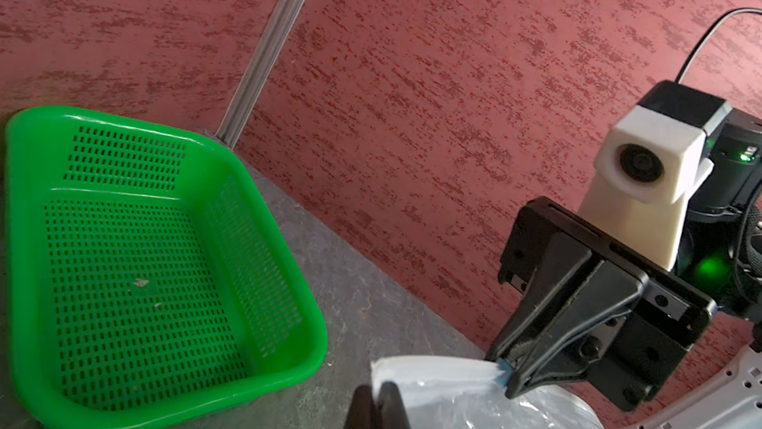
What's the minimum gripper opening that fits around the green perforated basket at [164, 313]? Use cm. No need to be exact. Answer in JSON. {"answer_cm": 28}
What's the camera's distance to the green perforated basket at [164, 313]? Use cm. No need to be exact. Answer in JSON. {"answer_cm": 46}
